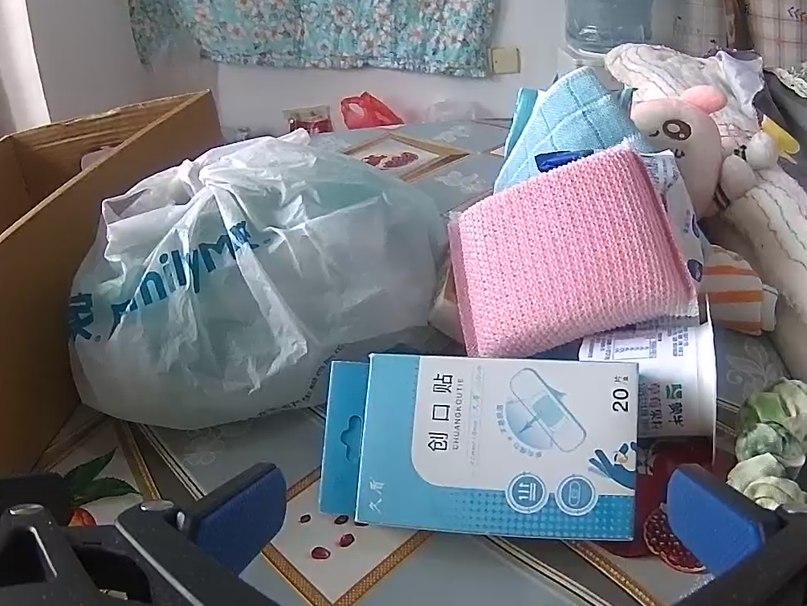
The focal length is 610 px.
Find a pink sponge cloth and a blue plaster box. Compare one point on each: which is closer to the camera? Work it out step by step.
Pink sponge cloth: at (564, 250), depth ~ 29.0 cm
Blue plaster box: at (499, 451), depth ~ 24.4 cm
Comparison: 24.4 < 29.0
Closer to the camera: blue plaster box
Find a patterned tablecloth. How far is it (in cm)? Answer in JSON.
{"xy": [387, 579], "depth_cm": 24.0}
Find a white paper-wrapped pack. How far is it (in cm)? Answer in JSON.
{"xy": [668, 370], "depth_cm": 25.8}
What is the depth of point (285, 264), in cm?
30.1
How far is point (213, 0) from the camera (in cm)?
162.8
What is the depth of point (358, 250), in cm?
31.6
